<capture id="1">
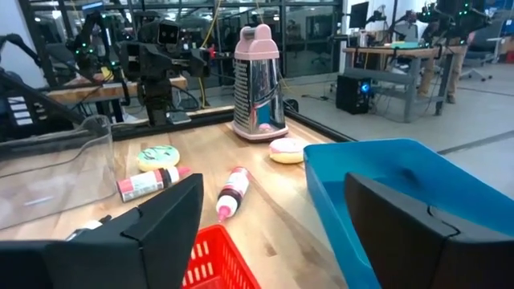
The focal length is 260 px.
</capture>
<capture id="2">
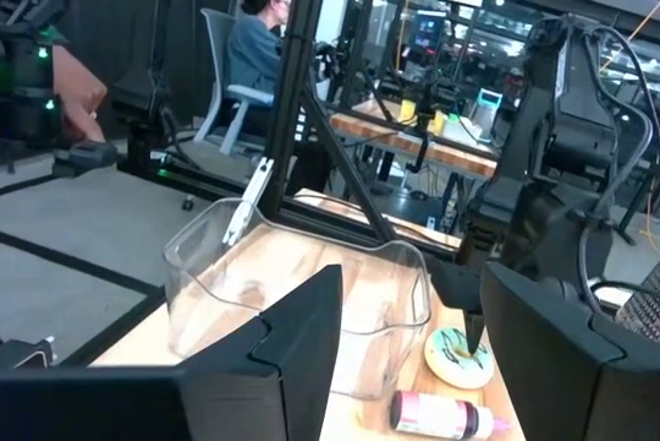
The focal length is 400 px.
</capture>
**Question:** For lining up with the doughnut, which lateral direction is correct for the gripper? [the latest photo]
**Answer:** right

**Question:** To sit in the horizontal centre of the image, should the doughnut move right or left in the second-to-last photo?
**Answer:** right

